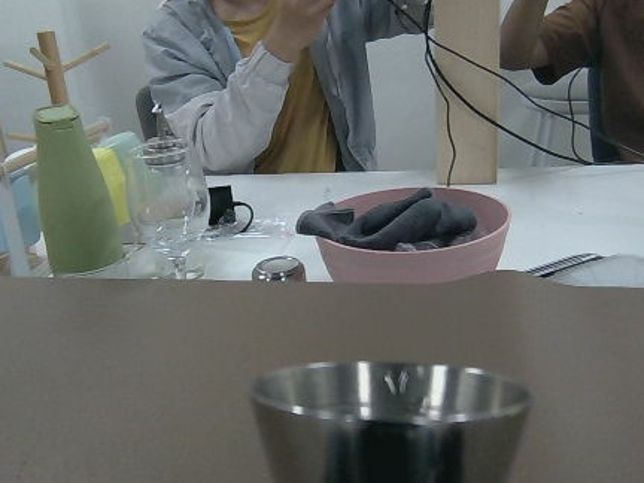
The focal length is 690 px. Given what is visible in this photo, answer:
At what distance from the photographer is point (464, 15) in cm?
102.4

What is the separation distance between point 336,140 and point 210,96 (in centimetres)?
23.9

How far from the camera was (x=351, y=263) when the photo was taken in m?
0.62

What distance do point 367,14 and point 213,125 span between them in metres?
0.32

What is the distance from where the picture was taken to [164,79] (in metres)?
1.23

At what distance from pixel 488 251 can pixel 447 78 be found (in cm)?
48.0

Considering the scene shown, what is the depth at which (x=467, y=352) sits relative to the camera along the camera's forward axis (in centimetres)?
44.0

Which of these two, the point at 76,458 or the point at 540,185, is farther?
the point at 540,185

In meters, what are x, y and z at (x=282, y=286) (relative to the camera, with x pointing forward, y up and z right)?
(0.565, -0.037, -0.032)

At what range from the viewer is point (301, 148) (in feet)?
4.15

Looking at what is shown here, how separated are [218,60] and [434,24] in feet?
1.31

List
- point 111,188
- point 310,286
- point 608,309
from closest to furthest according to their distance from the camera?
point 608,309
point 310,286
point 111,188

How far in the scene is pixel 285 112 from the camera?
4.088 ft

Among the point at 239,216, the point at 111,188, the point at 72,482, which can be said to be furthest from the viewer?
the point at 239,216

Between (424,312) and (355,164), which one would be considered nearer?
(424,312)

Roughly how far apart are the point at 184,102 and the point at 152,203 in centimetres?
56.1

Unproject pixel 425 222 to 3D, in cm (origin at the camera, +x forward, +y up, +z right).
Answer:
(70.2, 1.9, 10.5)

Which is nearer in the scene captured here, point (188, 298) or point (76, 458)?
point (76, 458)

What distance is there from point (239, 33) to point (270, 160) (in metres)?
0.23

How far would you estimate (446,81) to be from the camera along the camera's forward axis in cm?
105.3

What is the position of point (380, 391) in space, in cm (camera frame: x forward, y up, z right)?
(20.4, -4.4, 1.7)

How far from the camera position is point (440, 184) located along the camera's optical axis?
1106mm

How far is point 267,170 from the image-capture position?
1294mm
